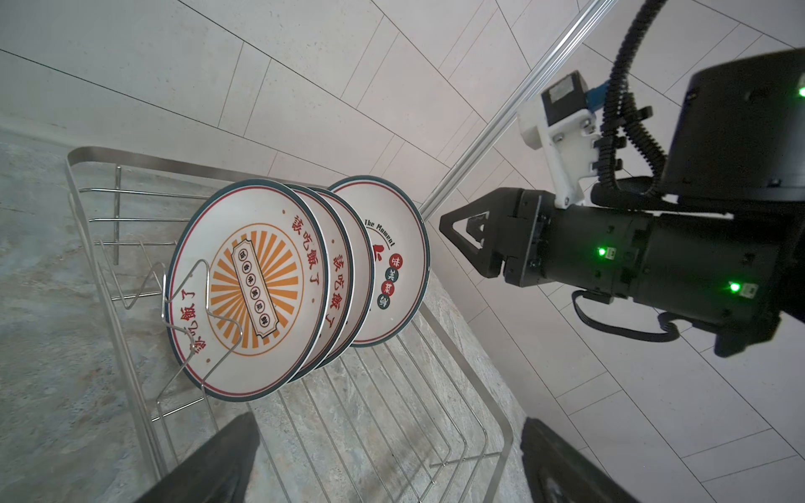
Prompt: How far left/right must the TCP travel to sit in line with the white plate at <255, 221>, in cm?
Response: left 12.2

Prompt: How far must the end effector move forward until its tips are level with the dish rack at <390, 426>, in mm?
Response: 182

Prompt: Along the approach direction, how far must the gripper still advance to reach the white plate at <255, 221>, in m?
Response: 0.194

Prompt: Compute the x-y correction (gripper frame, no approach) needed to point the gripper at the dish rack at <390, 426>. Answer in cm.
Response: right 0.5, down 25.2

